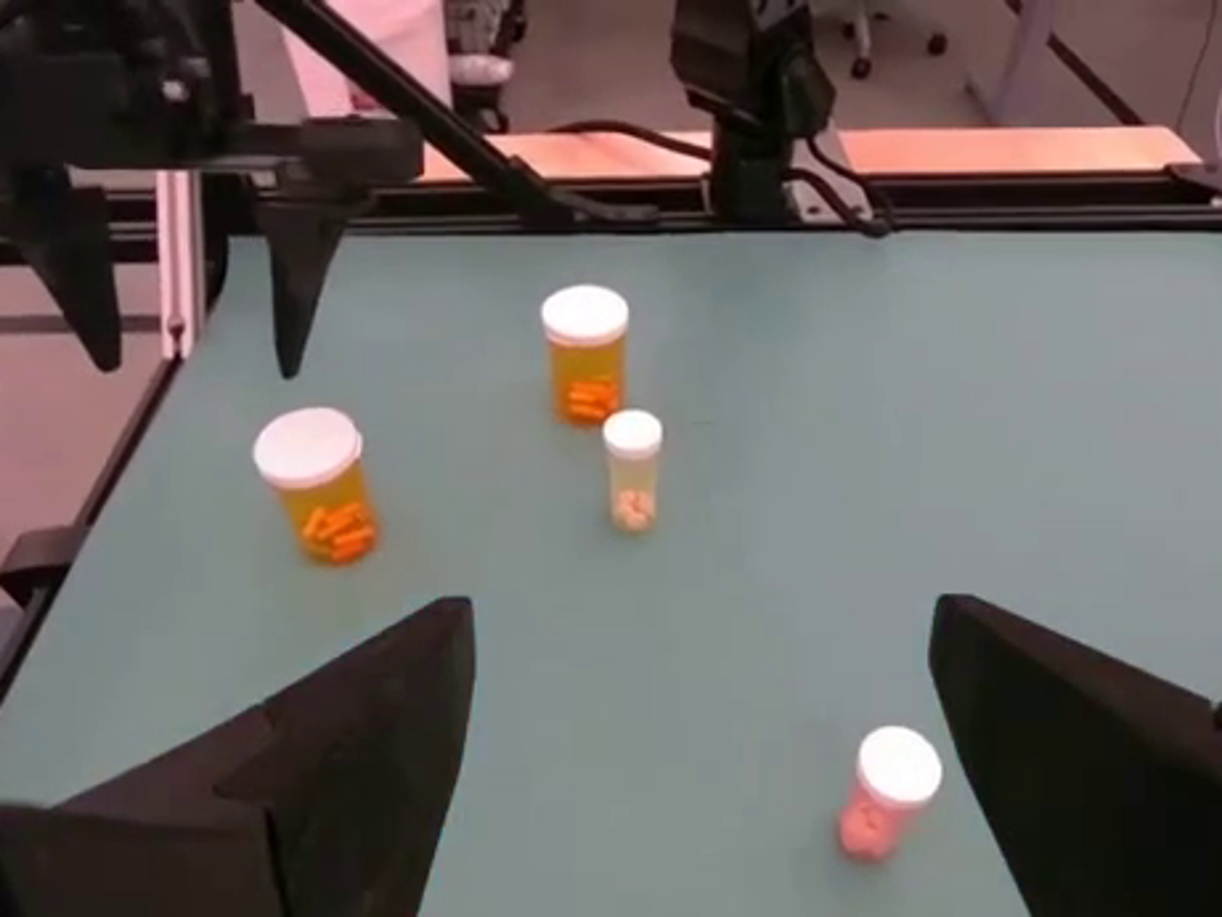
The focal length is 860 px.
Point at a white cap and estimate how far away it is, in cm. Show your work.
Location: (311, 438)
Edge pixels: (259, 470), (352, 424)
Size in the image = √((352 - 259)² + (470 - 424)²) = 104 px
Real size ≈ 4.4 cm
Distance from the camera = focal length × real size / size in the image = 860 × 4.4 / 104 = 36.4 cm
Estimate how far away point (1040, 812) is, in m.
0.083
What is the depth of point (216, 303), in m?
0.556
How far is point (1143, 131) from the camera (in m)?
0.711
